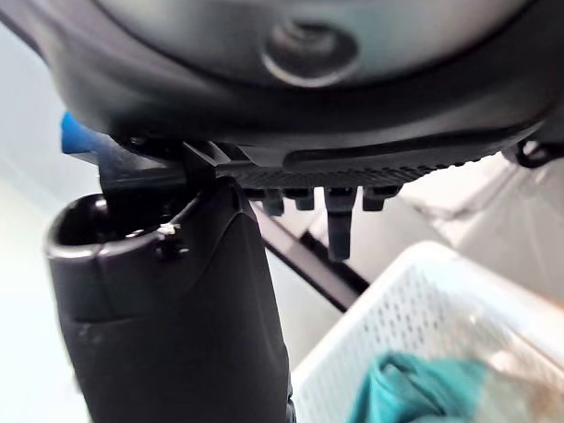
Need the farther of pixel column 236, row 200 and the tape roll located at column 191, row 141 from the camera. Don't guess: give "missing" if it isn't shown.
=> missing
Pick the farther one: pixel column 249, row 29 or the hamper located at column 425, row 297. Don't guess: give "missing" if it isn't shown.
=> the hamper located at column 425, row 297
